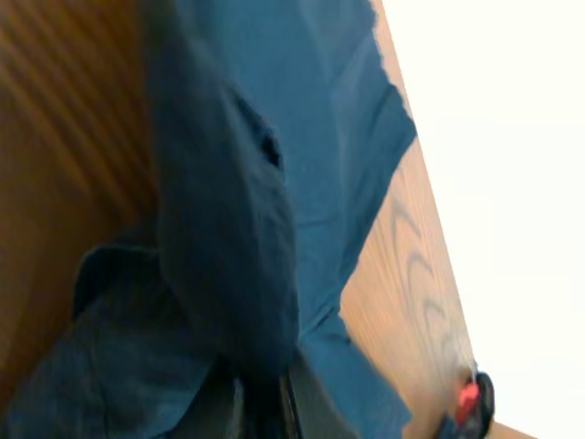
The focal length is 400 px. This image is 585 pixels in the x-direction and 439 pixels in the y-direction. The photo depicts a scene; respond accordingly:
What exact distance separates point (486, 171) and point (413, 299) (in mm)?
195

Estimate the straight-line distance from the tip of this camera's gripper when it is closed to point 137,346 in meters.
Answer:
0.110

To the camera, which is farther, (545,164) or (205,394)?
(545,164)

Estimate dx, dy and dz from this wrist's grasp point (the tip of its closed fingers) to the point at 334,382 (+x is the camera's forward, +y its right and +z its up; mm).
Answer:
(302, 49, -128)

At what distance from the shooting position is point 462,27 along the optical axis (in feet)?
1.296

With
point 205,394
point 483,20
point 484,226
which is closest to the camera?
point 205,394

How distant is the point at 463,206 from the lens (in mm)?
566

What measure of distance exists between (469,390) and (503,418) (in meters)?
0.296

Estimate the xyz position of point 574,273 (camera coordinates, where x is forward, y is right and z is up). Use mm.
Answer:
(554, 375, -73)

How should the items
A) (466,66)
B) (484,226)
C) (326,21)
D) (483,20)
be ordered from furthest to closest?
1. (484,226)
2. (466,66)
3. (483,20)
4. (326,21)

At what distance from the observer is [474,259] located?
63.5 cm

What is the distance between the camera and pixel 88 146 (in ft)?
0.650

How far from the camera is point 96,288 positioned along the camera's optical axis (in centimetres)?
19.4

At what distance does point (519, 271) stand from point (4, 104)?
25.56 inches

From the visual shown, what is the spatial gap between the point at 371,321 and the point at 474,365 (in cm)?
54.0

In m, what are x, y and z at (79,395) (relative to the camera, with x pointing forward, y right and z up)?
(0.173, -0.098, -0.081)

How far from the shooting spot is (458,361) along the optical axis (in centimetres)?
77.9

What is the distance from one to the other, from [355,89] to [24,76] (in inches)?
11.10

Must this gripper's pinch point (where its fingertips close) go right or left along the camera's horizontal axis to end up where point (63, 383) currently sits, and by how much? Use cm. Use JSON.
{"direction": "left", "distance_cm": 9.7}

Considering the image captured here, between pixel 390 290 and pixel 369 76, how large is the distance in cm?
25.7

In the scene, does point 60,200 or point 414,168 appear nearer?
point 60,200

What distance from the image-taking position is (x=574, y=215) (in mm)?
489

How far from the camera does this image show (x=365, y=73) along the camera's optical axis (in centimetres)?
39.2

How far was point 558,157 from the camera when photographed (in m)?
0.447

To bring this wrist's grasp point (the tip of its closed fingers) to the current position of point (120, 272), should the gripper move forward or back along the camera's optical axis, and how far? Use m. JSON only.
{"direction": "forward", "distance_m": 0.100}

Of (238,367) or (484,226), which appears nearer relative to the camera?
(238,367)

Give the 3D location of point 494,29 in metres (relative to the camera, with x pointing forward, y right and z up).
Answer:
(0.384, 0.188, 0.177)
